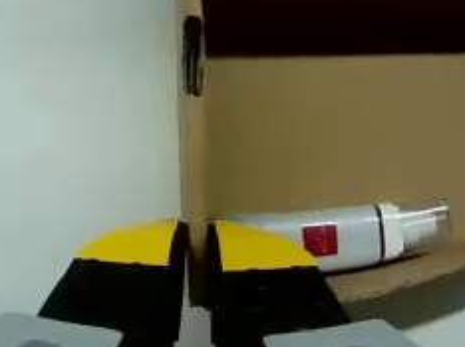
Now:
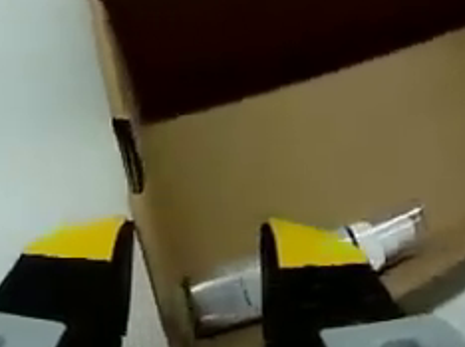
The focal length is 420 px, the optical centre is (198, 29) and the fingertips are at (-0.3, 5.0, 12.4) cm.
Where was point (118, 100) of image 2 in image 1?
[193, 0]
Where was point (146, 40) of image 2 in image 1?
out of view
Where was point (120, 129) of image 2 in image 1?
[189, 28]
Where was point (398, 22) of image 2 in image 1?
[456, 26]
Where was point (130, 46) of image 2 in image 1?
out of view
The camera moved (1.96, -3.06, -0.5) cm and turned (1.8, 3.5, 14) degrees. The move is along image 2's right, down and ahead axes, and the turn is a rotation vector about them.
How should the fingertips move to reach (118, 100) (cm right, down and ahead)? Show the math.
Same point in image 1: (193, 0)
Lens distortion: small
Corrected for the turn = (193, 0) rotated by (-1.8, -3.5, -14) degrees = (162, 18)
Parallax in y = 18 − 100 = -82 px
Pixels from centre = 18 − 29 = -11 px
Depth = (focal length × move down − pixels from centre × move ahead) / parallax = (420 × (-3.06) − (-11) × (-0.5)) / (-82) = (-1285.2 − 5.5) / (-82) = -1290.7 / (-82) = 15.7 cm
Right of the camera = (x − centre x) × depth / focal length = (118 − 198) × 15.7 / 420 = -3.0 cm
Down from the camera = (y − centre y) × depth / focal length = (100 − 29) × 15.7 / 420 = 2.7 cm
From the fingertips = (right, down, depth) − fingertips = (-3.0, 2.7, 15.7) − (-0.3, 5.0, 12.4) = (-2.7, -2.3, 3.3) cm
Between the fingers? no
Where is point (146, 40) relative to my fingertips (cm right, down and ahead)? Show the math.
Same point in image 1: out of view, so can't triangulate
Estimated depth ≈ 20.7 cm
Right of the camera = (x − centre x) × depth / focal length = (146 − 198) × 20.7 / 420 = -2.6 cm
Down from the camera = (y − centre y) × depth / focal length = (40 − 29) × 20.7 / 420 = 0.5 cm
From the fingertips = (right, down, depth) − fingertips = (-2.6, 0.5, 20.7) − (-0.3, 5.0, 12.4) = (-2.3, -4.5, 8.3) cm
Between the fingers? no
